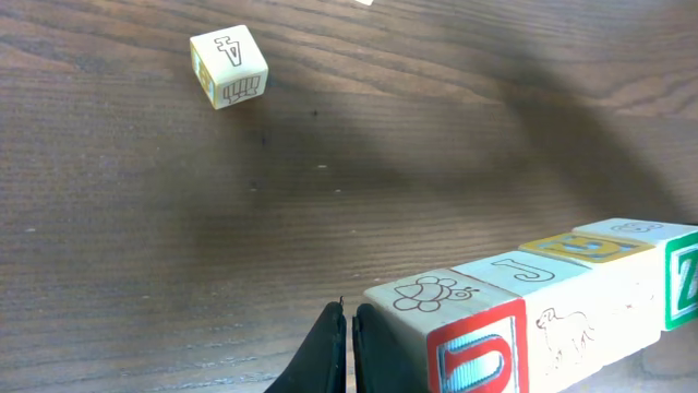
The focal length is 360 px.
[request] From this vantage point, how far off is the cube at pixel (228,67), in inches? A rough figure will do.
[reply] 7
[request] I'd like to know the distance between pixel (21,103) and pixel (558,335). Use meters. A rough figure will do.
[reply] 0.24
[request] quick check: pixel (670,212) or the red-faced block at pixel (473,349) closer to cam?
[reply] red-faced block at pixel (473,349)
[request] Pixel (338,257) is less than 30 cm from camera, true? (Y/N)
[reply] Y
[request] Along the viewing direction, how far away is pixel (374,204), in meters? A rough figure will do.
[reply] 0.22
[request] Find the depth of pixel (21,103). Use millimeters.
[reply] 171
